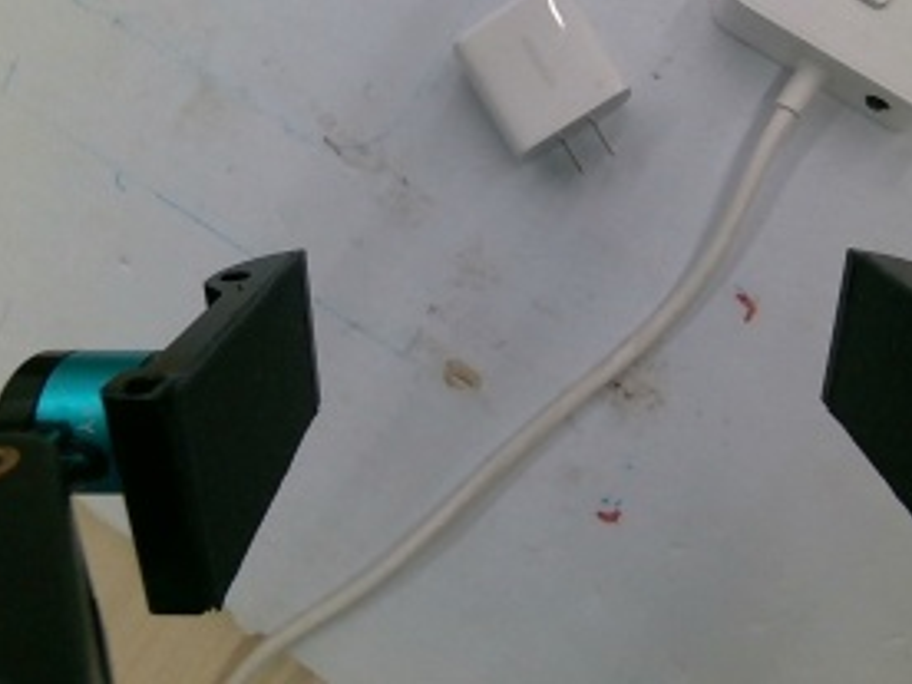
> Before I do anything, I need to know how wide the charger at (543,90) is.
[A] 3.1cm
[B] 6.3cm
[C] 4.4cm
C
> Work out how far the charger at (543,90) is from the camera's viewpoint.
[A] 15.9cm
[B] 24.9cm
B
